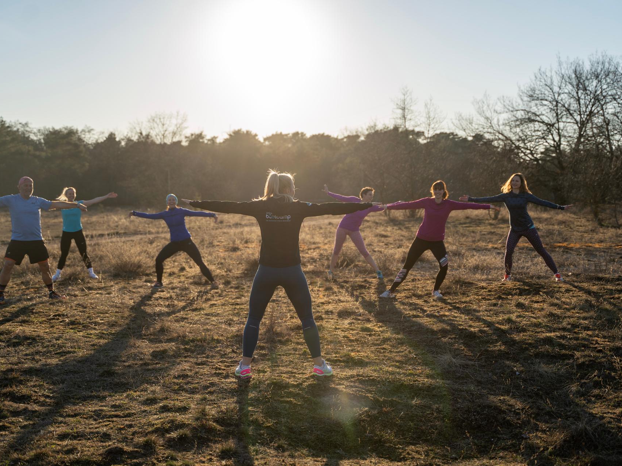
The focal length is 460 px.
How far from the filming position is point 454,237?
56.4ft

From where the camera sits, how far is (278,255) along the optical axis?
173 inches

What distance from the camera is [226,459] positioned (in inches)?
132

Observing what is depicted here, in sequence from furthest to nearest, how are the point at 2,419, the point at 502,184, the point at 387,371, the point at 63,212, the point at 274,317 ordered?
the point at 502,184 > the point at 63,212 > the point at 274,317 > the point at 387,371 > the point at 2,419

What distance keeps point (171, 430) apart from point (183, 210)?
590cm

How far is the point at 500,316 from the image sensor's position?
22.0 ft

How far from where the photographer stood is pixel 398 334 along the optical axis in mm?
6199

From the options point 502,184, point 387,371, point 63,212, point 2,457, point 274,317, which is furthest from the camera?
point 502,184

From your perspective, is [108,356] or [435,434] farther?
[108,356]

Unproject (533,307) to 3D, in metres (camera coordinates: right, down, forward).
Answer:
(3.37, 1.13, 7.05)

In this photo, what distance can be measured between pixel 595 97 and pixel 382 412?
34.7m

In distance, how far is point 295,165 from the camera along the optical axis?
5520 cm

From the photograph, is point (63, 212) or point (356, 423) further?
point (63, 212)

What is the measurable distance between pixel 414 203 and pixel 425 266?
13.6ft

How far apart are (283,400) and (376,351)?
1.66 metres

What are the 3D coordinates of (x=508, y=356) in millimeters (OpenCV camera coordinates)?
(2240, 1399, 5276)

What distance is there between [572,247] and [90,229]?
1995cm

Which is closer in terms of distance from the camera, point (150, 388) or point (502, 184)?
point (150, 388)

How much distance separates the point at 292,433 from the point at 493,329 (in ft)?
11.6

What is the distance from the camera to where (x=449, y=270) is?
1029 centimetres

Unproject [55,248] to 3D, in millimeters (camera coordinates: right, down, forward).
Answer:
(-7979, 472, 14382)

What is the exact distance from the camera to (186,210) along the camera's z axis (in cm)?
926

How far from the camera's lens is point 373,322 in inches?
270
